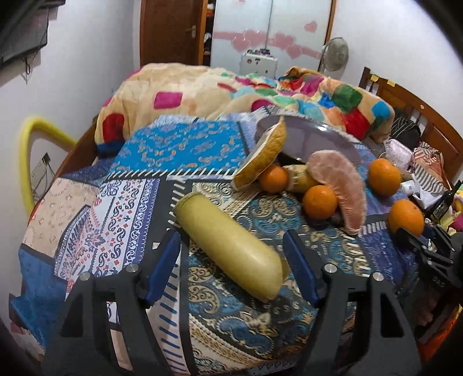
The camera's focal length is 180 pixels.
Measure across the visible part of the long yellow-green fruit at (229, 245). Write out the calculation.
Real span ~ 3.4 cm
Edge pixels: (215, 264), (244, 227)
Span in pixels = sqrt((244 - 215)**2 + (264 - 227)**2) = 47 px
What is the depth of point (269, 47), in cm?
152.7
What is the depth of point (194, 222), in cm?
13.2
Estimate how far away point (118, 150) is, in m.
0.512
